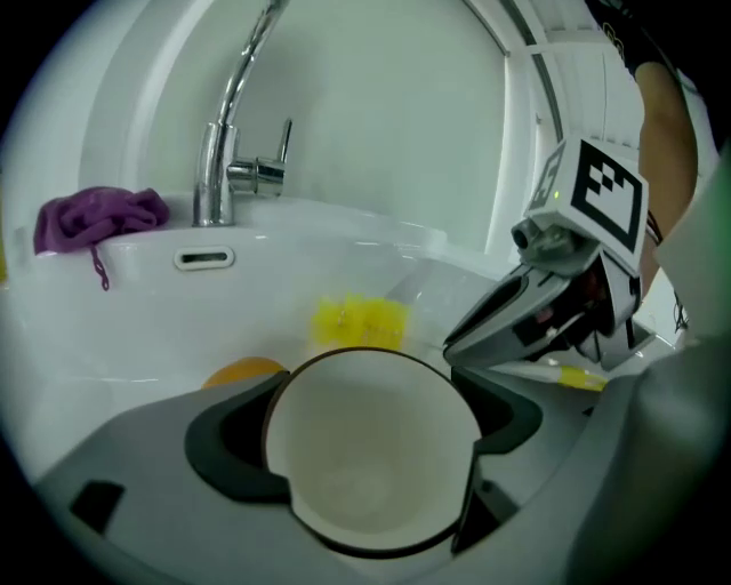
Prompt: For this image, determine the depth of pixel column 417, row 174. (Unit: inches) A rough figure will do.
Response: 18 inches

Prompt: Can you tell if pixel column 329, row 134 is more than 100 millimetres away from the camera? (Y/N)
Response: Y

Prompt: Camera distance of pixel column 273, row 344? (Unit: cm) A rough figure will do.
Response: 17 centimetres

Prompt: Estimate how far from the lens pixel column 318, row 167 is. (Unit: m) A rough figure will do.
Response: 0.33 metres

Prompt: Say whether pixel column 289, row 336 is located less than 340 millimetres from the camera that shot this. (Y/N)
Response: Y

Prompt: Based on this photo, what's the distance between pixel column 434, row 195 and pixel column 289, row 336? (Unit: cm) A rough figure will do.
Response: 59 centimetres

